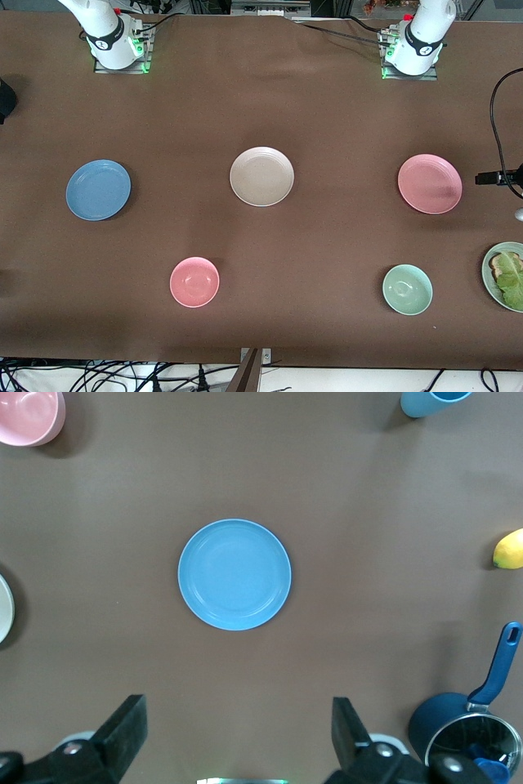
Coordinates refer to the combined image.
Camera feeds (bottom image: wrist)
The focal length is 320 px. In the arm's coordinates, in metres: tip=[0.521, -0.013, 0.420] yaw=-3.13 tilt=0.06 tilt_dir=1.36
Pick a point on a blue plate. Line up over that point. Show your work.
Blue plate: pixel (234, 575)
Where the gripper would land: (258, 581)
Gap right in the image ≈ -0.042 m
Gap up in the image ≈ 0.011 m
Image right, in the arm's axes = (cos(yaw), sin(yaw)) = (cos(-3.13), sin(-3.13)) = (-1.000, -0.012)
Image up, in the arm's axes = (-sin(yaw), cos(yaw)) = (0.012, -1.000)
Move = gap right × image right + gap up × image up = -0.042 × (-1.000, -0.012) + 0.011 × (0.012, -1.000) = (0.042, -0.010) m
Target = tip + move = (0.521, -0.013) + (0.042, -0.010) = (0.563, -0.023) m
Length of the move = √(0.042² + (-0.010)²) = 0.043 m
Lined up before the move (within 0.02 m)? 0.043 ≥ 0.02, so no
